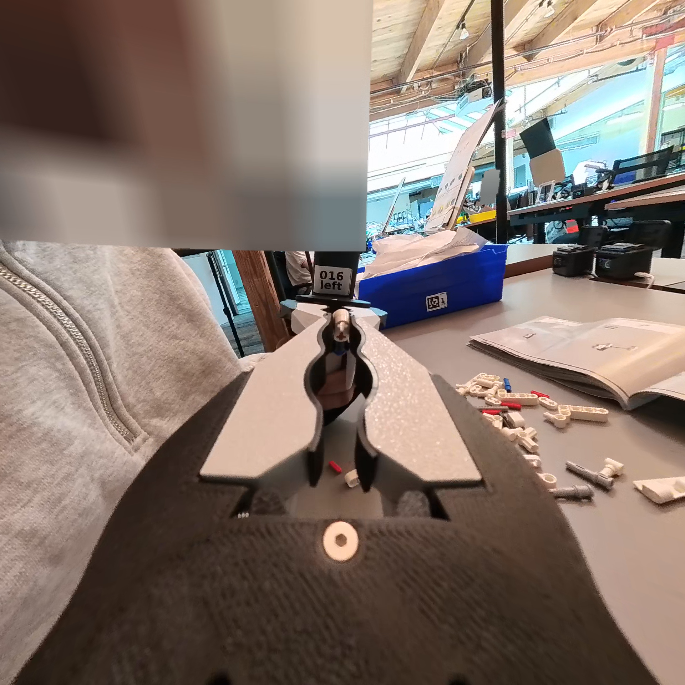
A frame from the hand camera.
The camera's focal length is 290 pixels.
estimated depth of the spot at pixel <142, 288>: 0.239 meters
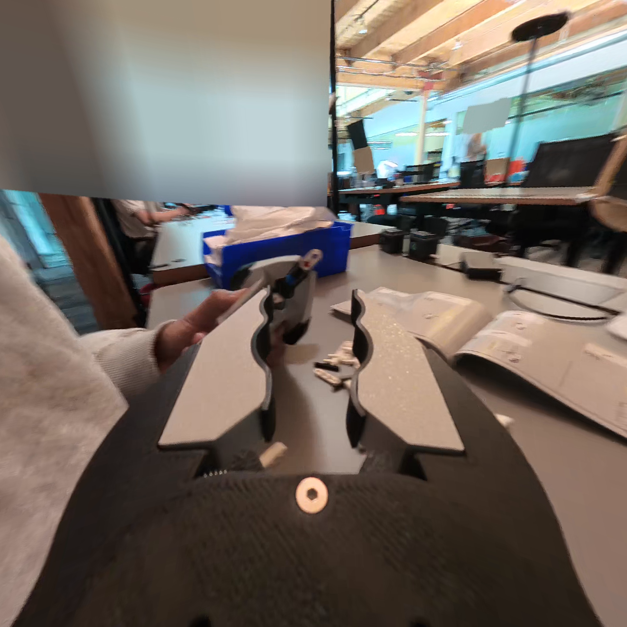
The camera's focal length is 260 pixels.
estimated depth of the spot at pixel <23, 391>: 0.156 meters
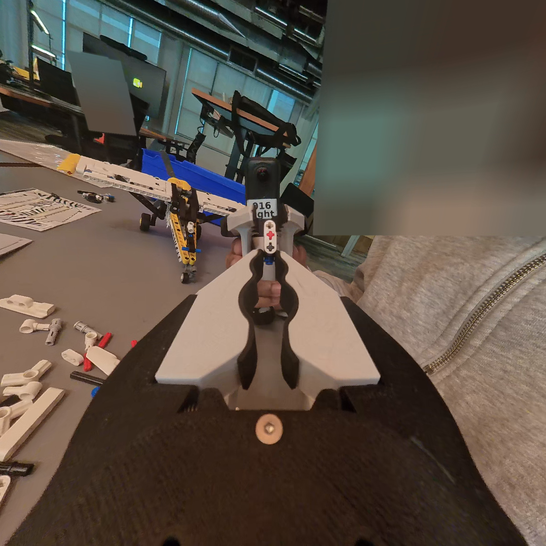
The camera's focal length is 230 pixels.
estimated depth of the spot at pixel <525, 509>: 0.110 meters
